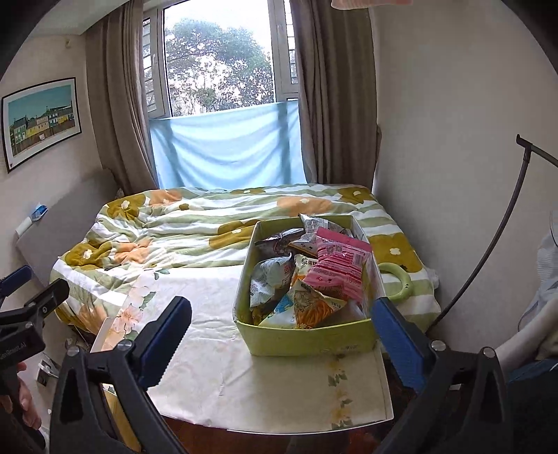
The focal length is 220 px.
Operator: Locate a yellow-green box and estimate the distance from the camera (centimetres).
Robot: (307, 336), 30 centimeters
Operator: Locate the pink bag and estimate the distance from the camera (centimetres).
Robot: (340, 267), 35 centimeters
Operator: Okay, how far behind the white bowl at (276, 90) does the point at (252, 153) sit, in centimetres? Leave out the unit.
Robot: no white bowl in view
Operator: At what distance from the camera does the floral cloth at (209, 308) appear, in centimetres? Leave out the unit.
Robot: 48
